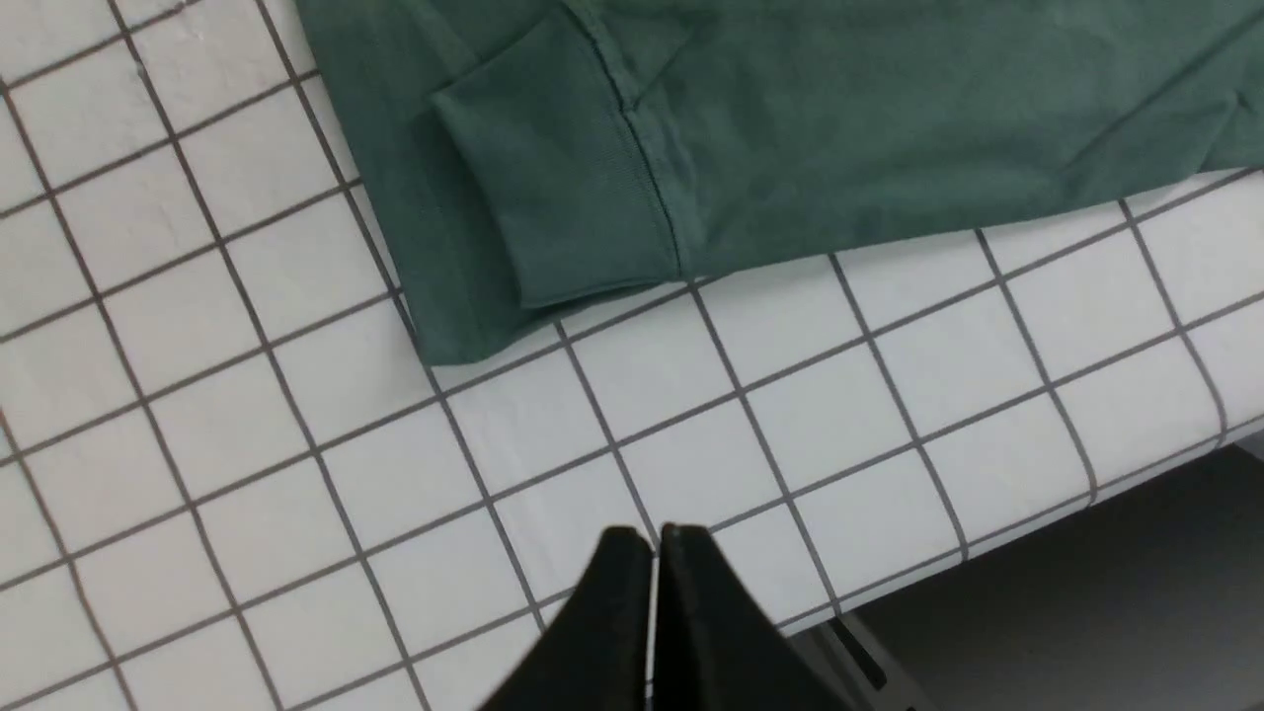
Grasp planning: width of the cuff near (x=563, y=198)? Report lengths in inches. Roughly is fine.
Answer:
2 in
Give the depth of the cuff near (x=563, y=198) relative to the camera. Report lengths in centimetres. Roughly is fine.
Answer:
30 cm
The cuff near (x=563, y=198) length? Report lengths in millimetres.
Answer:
89 mm
